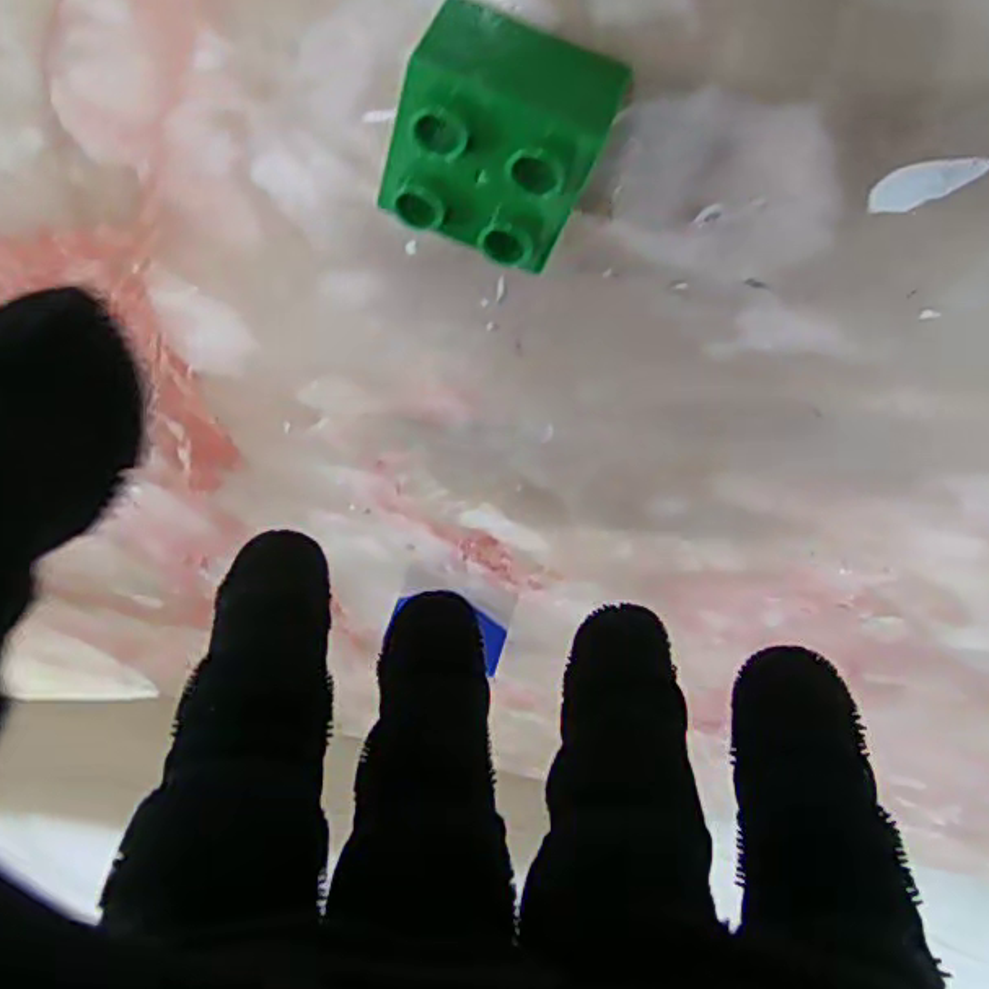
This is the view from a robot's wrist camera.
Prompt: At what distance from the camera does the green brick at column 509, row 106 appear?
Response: 5.3 in

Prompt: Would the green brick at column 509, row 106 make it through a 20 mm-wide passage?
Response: no

